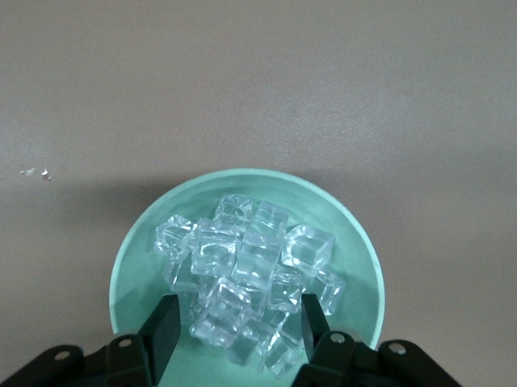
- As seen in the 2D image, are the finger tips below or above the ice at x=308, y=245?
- The finger tips appear below the ice at x=308, y=245 in the 2D image.
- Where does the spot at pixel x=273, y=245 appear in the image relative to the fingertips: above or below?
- In the image, the spot at pixel x=273, y=245 is above the fingertips.
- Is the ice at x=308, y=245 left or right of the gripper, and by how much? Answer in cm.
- It's 3.8 cm right.
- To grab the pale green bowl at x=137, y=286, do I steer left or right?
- My answer: left.
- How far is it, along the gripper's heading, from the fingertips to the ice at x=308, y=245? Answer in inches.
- 0.7 in more.
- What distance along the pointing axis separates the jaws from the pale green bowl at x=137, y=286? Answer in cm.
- Something like 0.5 cm.
